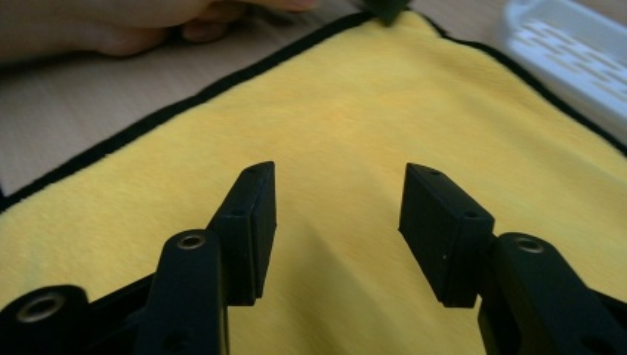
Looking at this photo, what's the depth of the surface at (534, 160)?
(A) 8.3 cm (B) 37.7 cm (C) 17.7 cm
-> C
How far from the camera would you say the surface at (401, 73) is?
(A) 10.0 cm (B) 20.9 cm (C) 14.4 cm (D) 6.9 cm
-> B
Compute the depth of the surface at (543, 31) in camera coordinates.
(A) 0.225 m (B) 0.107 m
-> A
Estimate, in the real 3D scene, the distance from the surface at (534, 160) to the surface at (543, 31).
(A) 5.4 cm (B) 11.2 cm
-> B
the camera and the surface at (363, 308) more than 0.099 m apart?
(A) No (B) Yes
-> B
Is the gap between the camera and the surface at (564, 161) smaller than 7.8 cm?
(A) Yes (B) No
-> B
